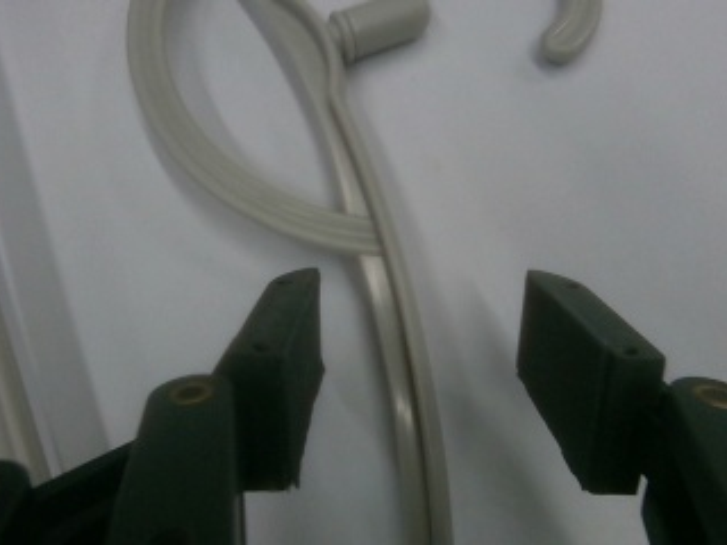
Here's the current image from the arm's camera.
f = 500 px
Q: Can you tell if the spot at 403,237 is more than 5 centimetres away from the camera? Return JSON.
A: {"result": true}
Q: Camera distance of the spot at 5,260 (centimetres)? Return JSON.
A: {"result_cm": 12.8}
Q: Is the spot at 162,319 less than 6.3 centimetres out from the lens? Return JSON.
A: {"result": false}
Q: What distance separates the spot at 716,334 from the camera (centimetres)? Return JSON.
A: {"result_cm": 11.9}
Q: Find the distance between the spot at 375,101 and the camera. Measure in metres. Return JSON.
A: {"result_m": 0.139}
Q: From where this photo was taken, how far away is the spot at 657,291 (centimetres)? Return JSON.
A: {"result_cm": 12.2}
